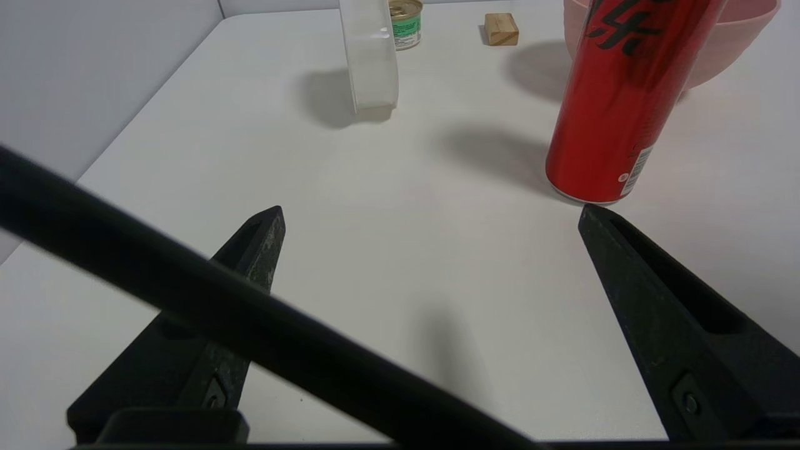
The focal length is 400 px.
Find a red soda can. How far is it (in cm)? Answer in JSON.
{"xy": [645, 35], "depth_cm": 18.2}
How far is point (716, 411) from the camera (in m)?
0.071
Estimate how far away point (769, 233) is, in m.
0.228
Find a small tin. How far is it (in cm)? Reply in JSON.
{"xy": [412, 33], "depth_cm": 43.6}
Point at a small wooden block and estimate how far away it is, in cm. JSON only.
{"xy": [501, 29], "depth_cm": 43.5}
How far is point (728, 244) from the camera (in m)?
0.224
